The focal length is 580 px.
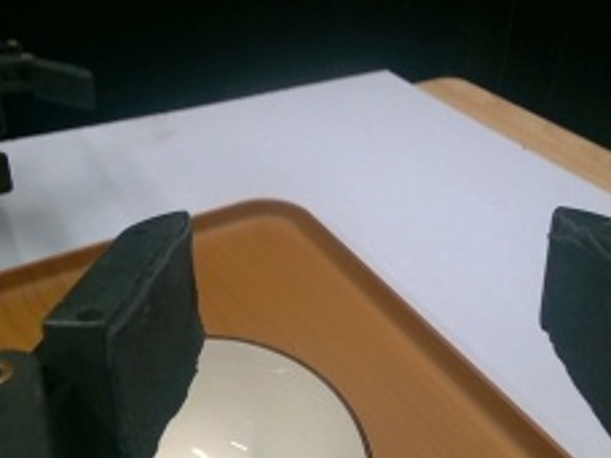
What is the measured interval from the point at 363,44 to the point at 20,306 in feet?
3.528

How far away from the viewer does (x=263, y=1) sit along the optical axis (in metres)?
1.071

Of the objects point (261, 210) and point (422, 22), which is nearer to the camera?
point (261, 210)

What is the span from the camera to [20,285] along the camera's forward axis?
330mm

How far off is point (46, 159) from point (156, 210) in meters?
0.120

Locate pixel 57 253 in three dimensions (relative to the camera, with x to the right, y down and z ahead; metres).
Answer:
(-0.152, 0.015, 0.361)

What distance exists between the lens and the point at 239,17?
3.471ft

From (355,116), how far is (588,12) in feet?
3.649

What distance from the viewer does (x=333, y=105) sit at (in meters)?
0.556

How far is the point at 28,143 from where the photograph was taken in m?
0.475

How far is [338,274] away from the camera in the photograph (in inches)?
13.67

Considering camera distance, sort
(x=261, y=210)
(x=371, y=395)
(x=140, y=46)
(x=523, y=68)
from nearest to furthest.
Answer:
(x=371, y=395)
(x=261, y=210)
(x=140, y=46)
(x=523, y=68)

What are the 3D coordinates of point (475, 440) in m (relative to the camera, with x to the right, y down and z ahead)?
(0.075, 0.093, 0.257)

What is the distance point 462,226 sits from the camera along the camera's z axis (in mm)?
395

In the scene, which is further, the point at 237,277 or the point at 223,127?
the point at 223,127

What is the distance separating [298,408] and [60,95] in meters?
0.267

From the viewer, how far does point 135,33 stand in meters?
0.961

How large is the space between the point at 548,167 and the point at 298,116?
0.220 meters

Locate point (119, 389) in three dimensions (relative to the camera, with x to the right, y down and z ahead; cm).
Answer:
(-2.1, 1.8, 6.6)

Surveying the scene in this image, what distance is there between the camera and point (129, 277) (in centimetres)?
7.4

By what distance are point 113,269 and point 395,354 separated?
23.8 centimetres

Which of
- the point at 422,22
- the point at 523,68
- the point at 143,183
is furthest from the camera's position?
the point at 523,68
